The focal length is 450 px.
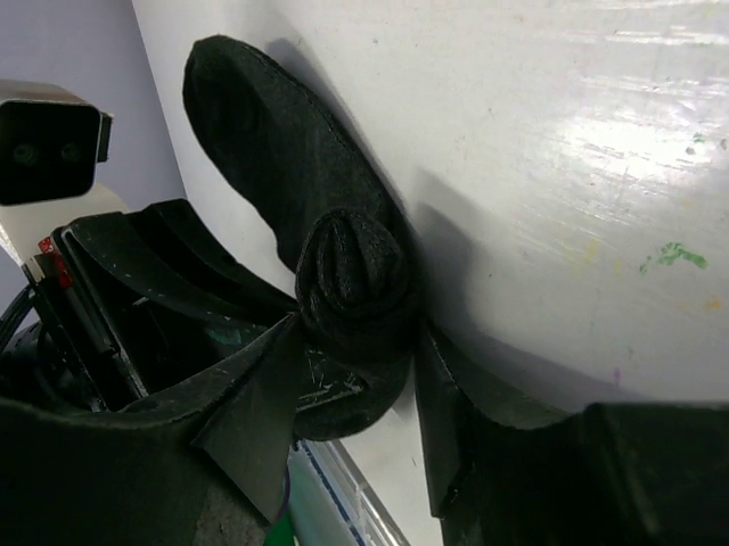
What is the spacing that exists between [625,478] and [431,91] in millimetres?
99

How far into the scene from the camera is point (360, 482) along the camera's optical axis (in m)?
0.28

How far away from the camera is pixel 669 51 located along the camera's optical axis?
0.207 ft

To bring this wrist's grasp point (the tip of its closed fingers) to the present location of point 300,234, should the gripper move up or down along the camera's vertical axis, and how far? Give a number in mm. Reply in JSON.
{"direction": "up", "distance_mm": 34}

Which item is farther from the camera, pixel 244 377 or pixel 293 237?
pixel 293 237

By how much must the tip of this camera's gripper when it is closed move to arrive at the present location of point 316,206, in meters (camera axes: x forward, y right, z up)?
(0.027, -0.017, 0.044)

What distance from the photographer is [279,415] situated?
110 millimetres

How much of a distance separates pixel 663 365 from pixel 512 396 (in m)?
0.03

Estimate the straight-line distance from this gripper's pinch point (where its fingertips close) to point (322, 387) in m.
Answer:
0.03

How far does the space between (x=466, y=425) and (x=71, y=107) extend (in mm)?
197

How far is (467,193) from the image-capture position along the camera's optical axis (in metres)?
0.11

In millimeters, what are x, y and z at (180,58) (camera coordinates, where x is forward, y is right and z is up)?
(349, -152, 167)

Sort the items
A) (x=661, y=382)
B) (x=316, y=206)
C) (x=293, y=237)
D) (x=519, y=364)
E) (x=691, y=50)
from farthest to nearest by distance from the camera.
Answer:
(x=293, y=237)
(x=316, y=206)
(x=519, y=364)
(x=661, y=382)
(x=691, y=50)

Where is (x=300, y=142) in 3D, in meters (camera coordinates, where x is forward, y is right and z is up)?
(0.169, -0.028, 0.049)

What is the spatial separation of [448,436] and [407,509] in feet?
0.58

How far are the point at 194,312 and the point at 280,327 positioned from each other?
51mm

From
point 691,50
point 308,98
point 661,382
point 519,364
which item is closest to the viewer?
point 691,50

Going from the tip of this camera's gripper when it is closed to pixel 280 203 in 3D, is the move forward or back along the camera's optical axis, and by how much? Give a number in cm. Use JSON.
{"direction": "forward", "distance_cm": 5.0}

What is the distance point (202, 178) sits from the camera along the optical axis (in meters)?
0.44

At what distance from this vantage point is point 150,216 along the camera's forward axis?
0.19m

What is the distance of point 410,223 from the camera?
13.7 cm

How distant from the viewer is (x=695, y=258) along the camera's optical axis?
6.9 centimetres

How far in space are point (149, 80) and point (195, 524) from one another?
1.989ft

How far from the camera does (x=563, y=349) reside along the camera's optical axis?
99mm

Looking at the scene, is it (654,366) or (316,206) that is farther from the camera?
(316,206)

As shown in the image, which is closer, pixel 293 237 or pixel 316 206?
pixel 316 206

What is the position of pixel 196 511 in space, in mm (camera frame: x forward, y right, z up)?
(65, -26, -36)
